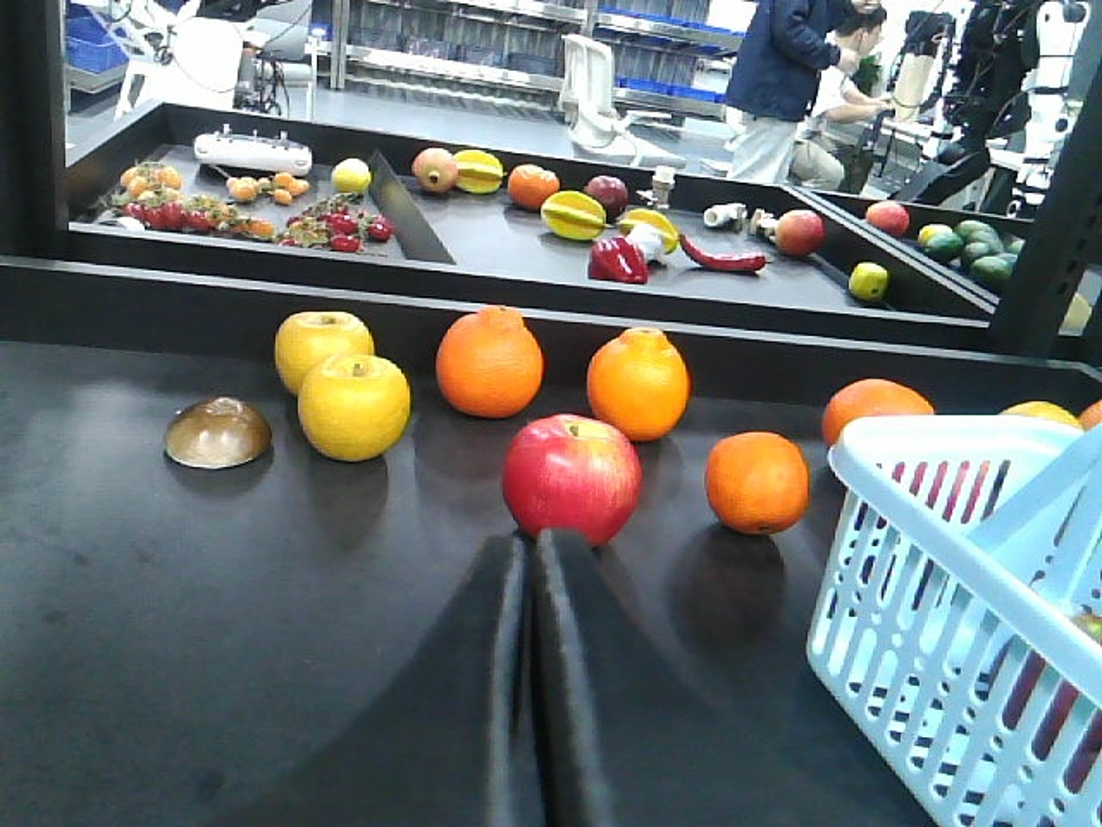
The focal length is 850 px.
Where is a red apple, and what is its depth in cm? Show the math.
Position in the image: (801, 231)
Opposite edges: (775, 232), (823, 232)
Size in pixels = 823 − 775 = 48 px
Actual size ≈ 7.8 cm
Distance = focal length × actual size / size in pixels = 850 × 7.8 / 48 = 138.1 cm
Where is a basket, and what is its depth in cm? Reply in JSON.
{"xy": [942, 638], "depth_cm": 41.2}
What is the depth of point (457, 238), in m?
1.240
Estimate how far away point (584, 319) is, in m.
0.825
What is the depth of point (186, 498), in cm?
56.7
